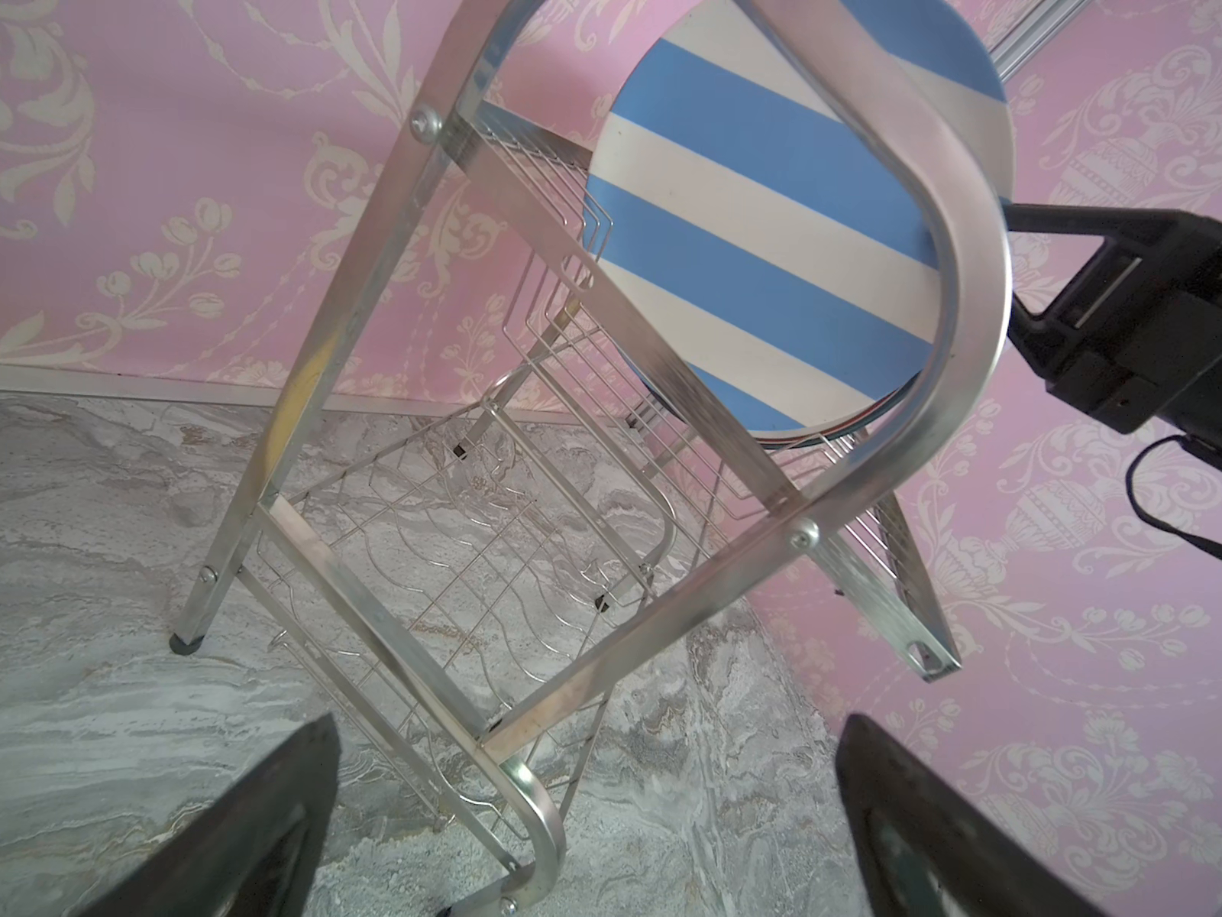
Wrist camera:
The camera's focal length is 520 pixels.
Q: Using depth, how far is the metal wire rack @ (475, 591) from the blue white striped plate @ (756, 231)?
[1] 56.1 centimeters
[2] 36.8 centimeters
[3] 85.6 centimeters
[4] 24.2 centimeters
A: [2] 36.8 centimeters
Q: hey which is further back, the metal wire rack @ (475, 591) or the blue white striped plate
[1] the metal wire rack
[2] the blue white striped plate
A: [1] the metal wire rack
